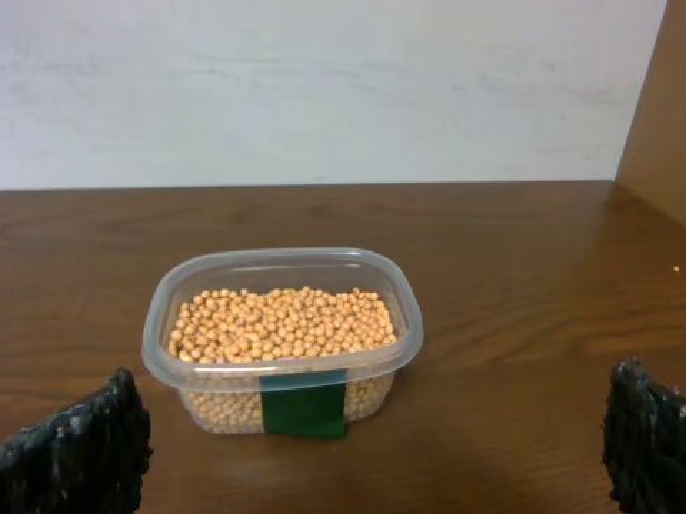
**Question:** At what distance from the camera does the point at column 195, row 89 appear (millimetres)? Use a full sentence.
**Answer:** The point at column 195, row 89 is at a depth of 537 mm.

**Question:** Estimate the camera's range to the beans near column 283, row 321. Report lengths in millimetres. Use a full sentence.
**Answer:** Measured from the camera, the beans near column 283, row 321 is 284 mm away.

**Question:** What depth would a depth sensor at the camera report for the point at column 33, row 286 (millimetres)? Use a full sentence.
**Answer:** The point at column 33, row 286 appears at a camera distance of 415 mm.

**Question:** What's the range from the camera to the point at column 683, row 124 (millimetres)? Use a full sentence.
**Answer:** The z-distance from the camera to the point at column 683, row 124 is 552 mm.

**Question:** Distance from camera to the point at column 192, row 303: does it exceed 180 mm? Answer yes or no.
**Answer:** Yes.

